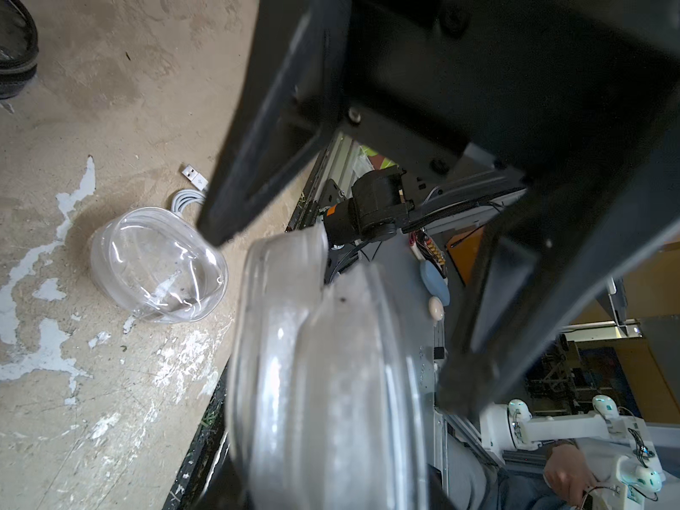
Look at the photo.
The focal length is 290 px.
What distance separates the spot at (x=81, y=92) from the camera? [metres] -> 0.231m
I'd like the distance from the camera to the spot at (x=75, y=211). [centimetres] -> 21.0cm
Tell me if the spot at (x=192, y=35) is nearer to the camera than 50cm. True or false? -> true
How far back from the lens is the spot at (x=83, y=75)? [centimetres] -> 23.5cm
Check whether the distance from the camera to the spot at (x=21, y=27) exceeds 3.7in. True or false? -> true
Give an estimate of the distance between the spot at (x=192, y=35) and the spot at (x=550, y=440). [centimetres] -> 109.7cm
